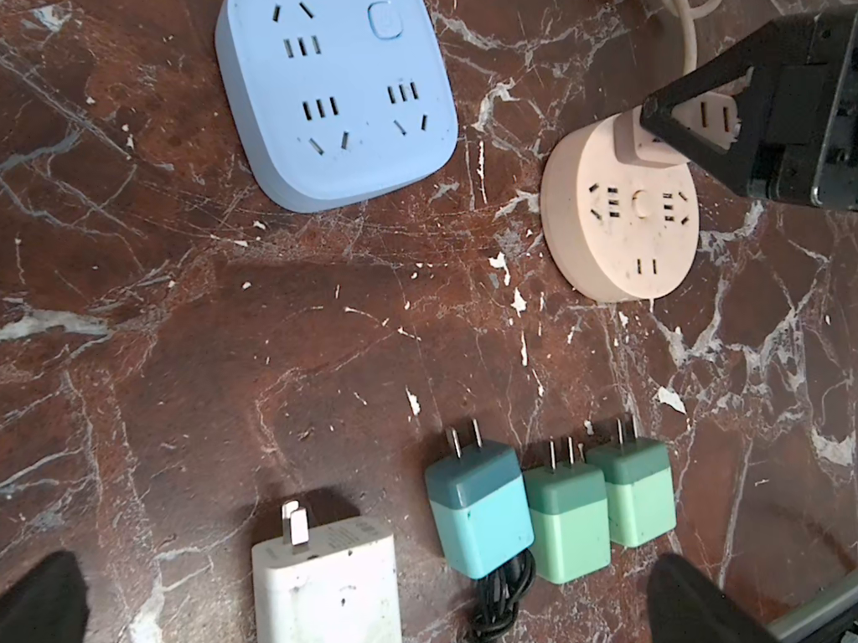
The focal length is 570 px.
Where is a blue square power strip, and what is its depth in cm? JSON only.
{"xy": [335, 79], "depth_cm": 24.1}
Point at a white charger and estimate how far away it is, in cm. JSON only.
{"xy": [323, 572], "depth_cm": 21.5}
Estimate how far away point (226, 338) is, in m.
0.239
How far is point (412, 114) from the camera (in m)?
0.257
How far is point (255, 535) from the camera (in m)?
0.236
